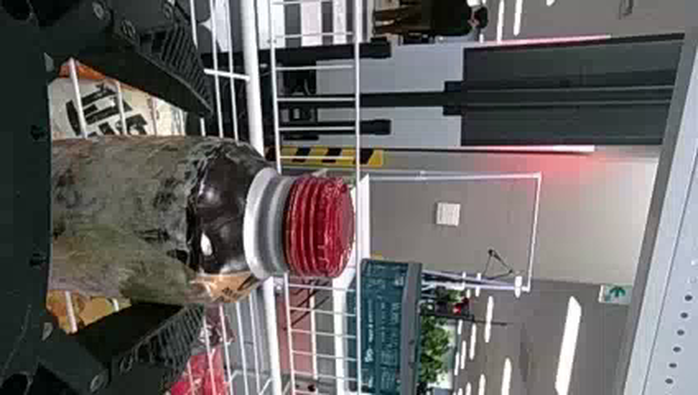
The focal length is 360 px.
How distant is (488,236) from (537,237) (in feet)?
0.824

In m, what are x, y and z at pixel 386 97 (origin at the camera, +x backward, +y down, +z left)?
(-1.197, -0.330, -0.124)

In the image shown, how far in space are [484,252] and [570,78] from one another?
108.1 centimetres

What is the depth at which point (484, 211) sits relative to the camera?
6.284 feet

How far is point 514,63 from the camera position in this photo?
118.2cm

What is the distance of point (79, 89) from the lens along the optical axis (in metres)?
0.308

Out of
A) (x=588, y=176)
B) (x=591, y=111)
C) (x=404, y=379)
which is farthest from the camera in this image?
(x=588, y=176)

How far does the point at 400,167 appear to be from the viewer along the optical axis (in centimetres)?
200.3

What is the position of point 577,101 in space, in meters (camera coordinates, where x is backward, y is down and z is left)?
(-1.116, -0.300, -0.719)

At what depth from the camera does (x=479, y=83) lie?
1.148 meters

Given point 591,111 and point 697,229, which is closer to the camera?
point 697,229

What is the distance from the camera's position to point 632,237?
1.787 m

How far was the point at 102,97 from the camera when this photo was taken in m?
0.314

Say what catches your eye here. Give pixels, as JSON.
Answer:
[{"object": "red-capped bottle", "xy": [148, 218]}]

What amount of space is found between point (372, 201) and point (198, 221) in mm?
1975

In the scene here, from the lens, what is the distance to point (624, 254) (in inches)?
71.39

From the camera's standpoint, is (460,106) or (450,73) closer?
(460,106)

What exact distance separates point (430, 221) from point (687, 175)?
1.761m
